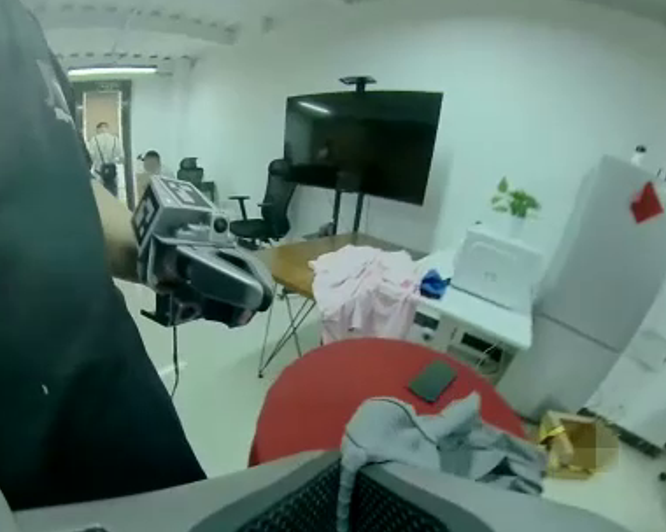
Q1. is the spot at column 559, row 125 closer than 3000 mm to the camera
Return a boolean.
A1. true

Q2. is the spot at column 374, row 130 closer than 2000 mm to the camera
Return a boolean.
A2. true

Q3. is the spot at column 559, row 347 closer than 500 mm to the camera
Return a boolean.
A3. false

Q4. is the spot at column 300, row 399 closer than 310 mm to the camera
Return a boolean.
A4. false

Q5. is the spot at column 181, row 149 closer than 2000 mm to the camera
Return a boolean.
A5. false

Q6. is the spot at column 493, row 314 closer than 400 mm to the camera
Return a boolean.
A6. false

